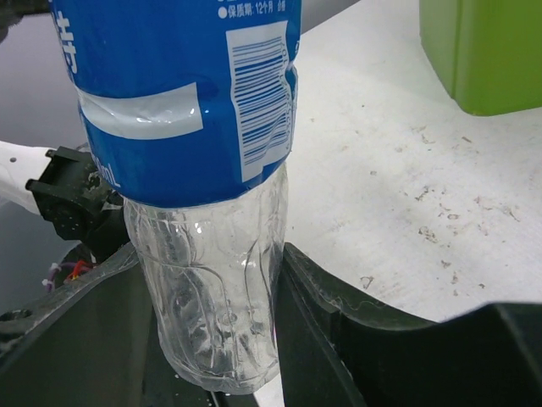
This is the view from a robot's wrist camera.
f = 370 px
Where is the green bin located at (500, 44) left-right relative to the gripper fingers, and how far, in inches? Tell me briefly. Just about 11.1 inches to the right.
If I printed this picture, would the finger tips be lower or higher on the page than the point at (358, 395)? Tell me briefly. The finger tips are higher in the picture.
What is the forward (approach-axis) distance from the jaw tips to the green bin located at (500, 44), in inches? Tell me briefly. Estimated 10.6 inches.
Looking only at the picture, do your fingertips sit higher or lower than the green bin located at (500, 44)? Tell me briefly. The fingertips are lower in the picture.
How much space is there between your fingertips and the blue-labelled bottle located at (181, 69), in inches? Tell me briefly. 3.4 inches away.
